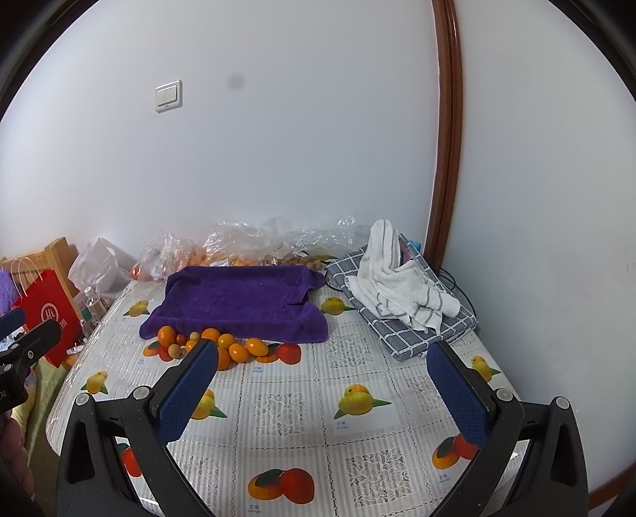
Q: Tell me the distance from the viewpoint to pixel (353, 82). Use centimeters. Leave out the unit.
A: 50.2
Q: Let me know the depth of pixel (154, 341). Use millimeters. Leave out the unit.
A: 405
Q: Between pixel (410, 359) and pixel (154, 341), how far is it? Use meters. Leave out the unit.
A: 0.505
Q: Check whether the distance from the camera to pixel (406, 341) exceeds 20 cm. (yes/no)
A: Yes.
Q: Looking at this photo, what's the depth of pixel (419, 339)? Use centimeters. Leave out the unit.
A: 41.0
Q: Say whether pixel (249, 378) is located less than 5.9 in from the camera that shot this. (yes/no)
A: No.
